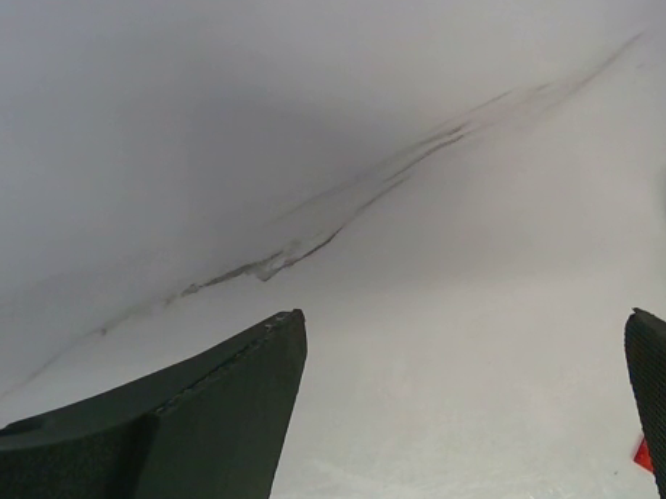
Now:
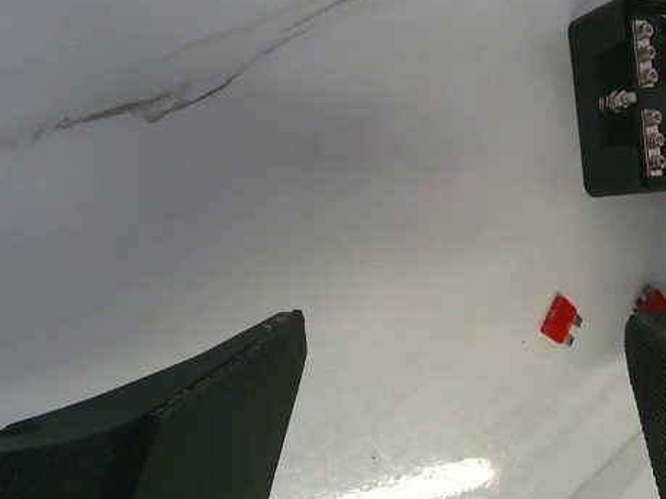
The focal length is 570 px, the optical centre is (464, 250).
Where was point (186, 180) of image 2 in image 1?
hidden
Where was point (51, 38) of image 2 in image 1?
[182, 213]
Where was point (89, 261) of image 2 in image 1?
hidden
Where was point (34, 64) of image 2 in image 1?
[167, 238]
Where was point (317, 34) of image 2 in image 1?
[414, 182]
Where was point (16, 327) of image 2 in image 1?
hidden
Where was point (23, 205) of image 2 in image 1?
[154, 366]
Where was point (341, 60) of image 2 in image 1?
[437, 204]
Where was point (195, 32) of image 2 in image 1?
[304, 193]
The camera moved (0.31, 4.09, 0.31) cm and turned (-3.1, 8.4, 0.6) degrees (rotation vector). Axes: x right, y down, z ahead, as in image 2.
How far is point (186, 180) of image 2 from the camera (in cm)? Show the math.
Match in image 1: hidden, so can't triangulate
Estimated depth: about 18.1 cm
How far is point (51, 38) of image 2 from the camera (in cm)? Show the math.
Match in image 1: (182, 213)
Lens distortion: small
With the camera's turn undone = (182, 213) rotated by (3.1, -8.4, -0.6) degrees = (67, 181)
Shift in y = 181 - 38 = 143 px
Pixels from centre = 181 - 250 = -69 px
Depth = (focal length * move down - pixels from centre * move ahead) / shift = (570 * 4.09 - (-69) * 0.31) / 143 = (2331.3 - (-21.39)) / 143 = 2352.69 / 143 = 16.5 cm
